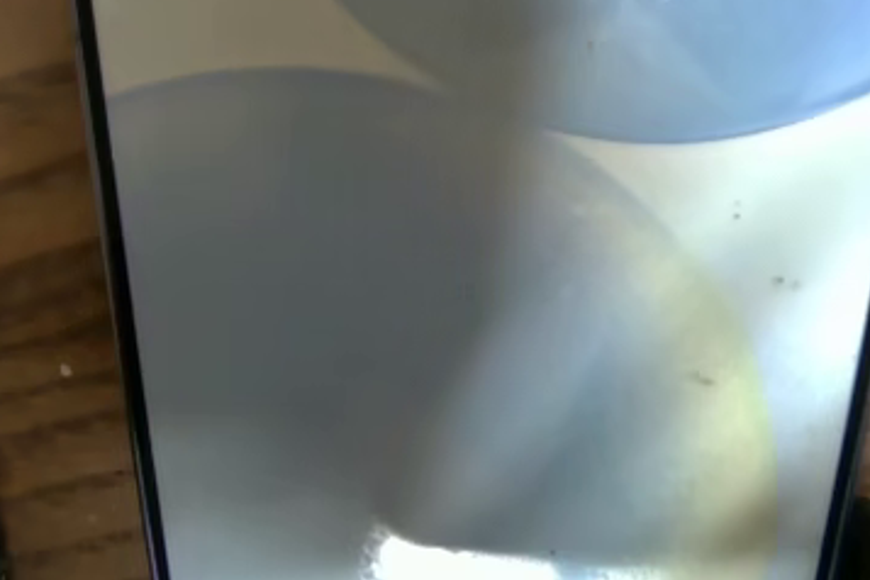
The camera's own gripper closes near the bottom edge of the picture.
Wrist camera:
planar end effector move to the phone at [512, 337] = right: 0.5 in and up: 1.3 in
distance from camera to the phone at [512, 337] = 3.1 in
